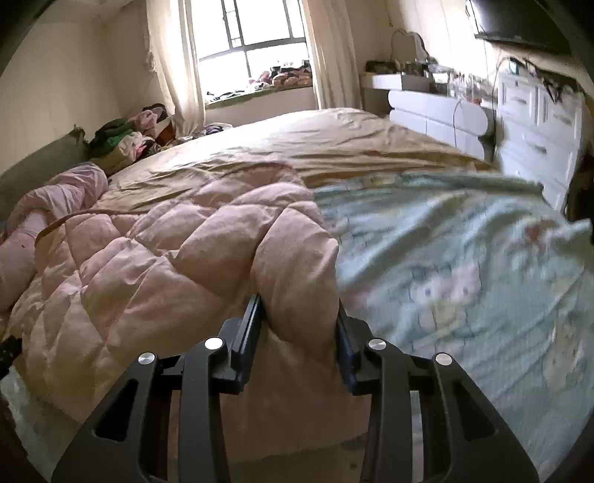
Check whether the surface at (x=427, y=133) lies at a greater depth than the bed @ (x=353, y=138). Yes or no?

Yes

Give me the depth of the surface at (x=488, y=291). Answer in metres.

About 0.167 m.

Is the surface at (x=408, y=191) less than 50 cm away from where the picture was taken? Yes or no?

Yes

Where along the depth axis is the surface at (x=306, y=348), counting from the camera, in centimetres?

9.1 cm.

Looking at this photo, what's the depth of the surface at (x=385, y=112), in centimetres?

It's 207.7 cm away.

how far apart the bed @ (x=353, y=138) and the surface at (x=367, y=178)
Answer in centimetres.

Close to 32.0 cm.

